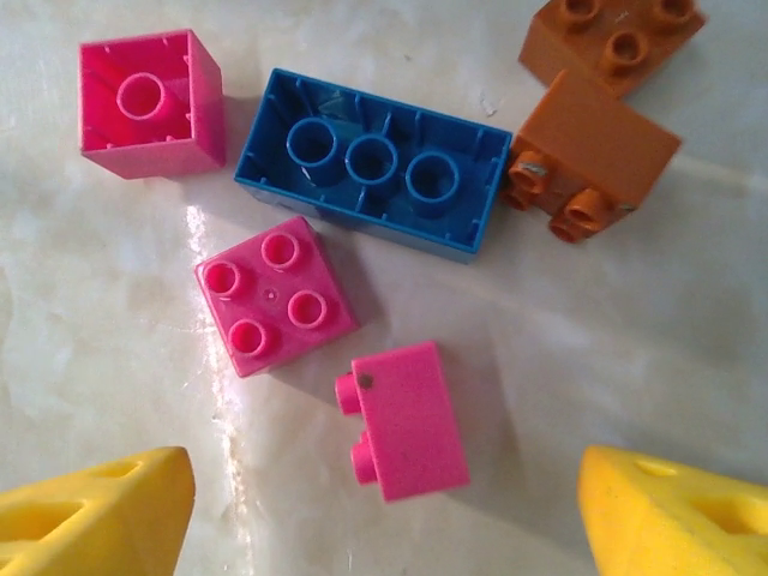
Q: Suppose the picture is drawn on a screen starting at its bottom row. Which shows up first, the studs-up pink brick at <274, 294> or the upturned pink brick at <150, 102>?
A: The studs-up pink brick
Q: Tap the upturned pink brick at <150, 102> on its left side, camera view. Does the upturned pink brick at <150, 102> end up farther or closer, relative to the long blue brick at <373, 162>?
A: Closer
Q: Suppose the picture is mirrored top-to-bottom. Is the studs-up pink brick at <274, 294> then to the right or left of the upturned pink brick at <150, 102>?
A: Right
